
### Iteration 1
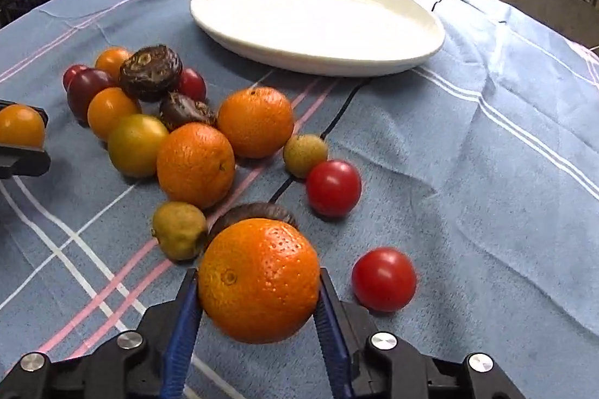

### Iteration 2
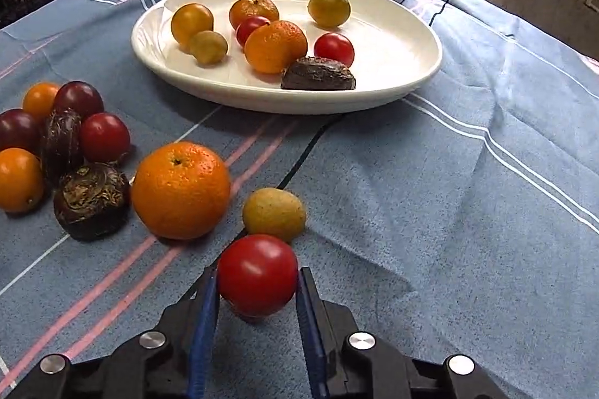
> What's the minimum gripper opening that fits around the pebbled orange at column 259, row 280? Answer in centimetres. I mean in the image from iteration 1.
Just about 3.8 centimeters.
